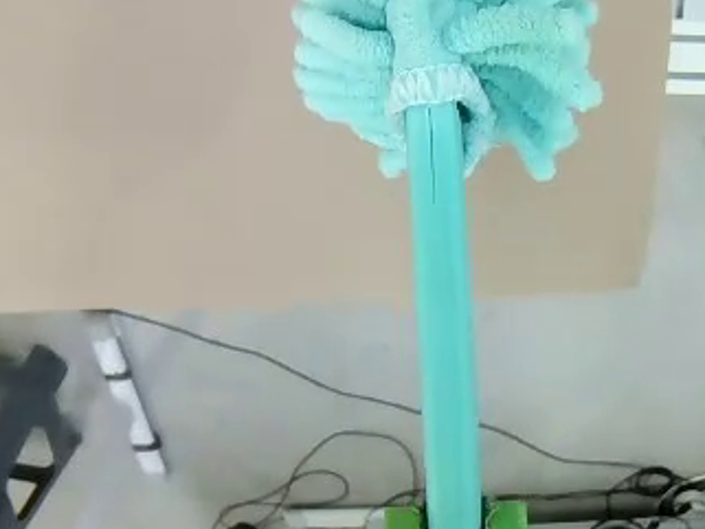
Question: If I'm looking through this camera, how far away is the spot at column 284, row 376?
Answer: about 174 cm

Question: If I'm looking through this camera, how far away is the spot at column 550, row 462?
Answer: about 180 cm

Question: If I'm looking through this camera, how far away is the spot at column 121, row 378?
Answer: about 175 cm

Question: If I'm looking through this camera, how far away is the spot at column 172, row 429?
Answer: about 185 cm

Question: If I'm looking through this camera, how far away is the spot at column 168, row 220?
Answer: about 50 cm

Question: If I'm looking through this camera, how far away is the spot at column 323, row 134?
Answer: about 46 cm

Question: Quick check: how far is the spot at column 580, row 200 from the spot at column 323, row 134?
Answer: about 16 cm

